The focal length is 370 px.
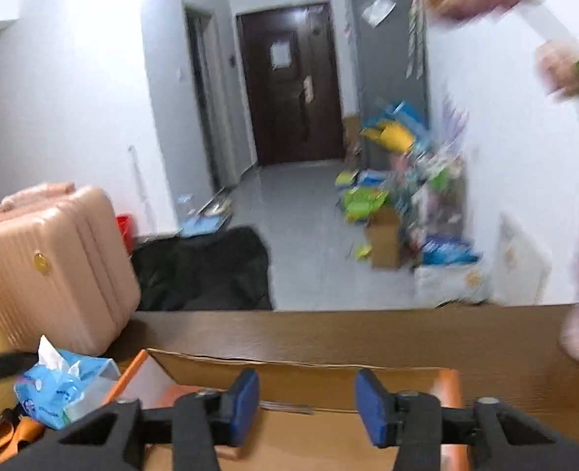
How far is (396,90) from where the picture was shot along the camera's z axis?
2.555m

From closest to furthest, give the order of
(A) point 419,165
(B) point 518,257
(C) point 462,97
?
1. (B) point 518,257
2. (C) point 462,97
3. (A) point 419,165

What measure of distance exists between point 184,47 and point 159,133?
997mm

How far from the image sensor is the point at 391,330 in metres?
0.462

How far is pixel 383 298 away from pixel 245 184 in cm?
270.7

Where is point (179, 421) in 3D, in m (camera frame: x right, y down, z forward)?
(-0.027, 0.043, 0.076)

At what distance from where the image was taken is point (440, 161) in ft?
5.706

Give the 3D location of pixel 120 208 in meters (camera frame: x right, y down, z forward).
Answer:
(-1.375, -0.257, 2.777)

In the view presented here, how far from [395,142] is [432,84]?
1.831 feet

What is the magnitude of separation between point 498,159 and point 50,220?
142.1 cm

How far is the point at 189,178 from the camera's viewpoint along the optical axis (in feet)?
10.093

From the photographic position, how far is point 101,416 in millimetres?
76

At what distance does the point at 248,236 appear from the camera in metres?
1.114

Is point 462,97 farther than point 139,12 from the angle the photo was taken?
No

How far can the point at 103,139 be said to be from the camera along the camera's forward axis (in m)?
2.563

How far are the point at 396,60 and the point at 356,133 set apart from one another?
1.451 meters

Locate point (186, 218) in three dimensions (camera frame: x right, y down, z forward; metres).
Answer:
(-0.846, -0.152, 2.952)

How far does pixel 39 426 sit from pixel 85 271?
220 millimetres

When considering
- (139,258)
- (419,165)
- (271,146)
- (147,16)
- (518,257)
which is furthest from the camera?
(271,146)

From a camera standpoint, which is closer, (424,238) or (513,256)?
(513,256)

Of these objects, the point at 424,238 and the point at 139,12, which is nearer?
the point at 424,238

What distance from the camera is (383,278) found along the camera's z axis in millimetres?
1983

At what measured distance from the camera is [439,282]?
1412mm
